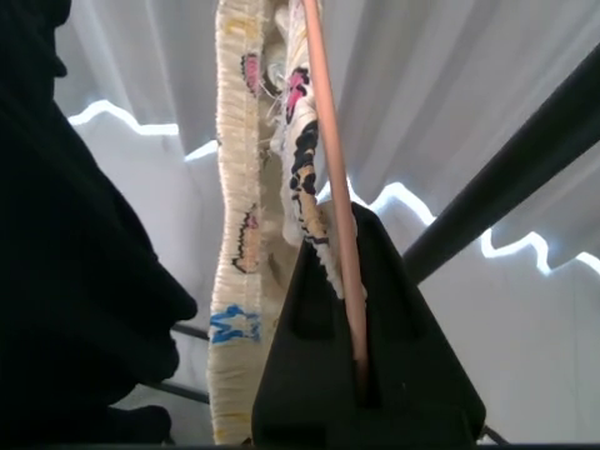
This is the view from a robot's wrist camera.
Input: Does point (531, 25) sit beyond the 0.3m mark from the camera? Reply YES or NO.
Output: YES.
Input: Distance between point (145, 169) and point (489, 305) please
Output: 1.14m.
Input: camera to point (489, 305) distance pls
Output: 1.21m.
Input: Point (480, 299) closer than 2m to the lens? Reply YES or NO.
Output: YES.
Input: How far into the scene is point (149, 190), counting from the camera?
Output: 1.24m.
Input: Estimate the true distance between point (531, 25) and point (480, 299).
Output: 0.80m.
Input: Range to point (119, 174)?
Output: 1.25m.
